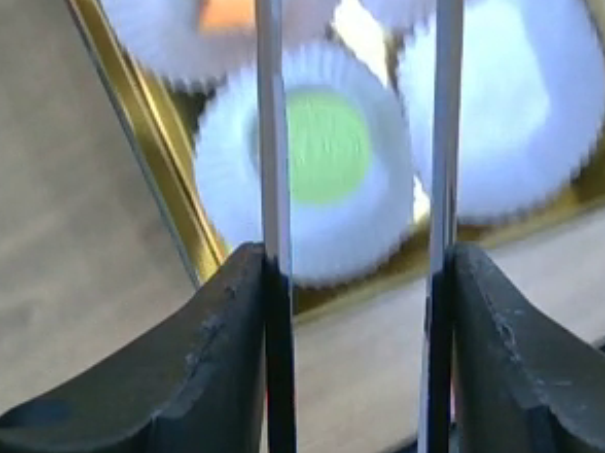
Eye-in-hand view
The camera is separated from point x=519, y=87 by 0.311 m.
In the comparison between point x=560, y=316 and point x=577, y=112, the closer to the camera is point x=577, y=112.
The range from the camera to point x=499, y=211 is 0.308 m.
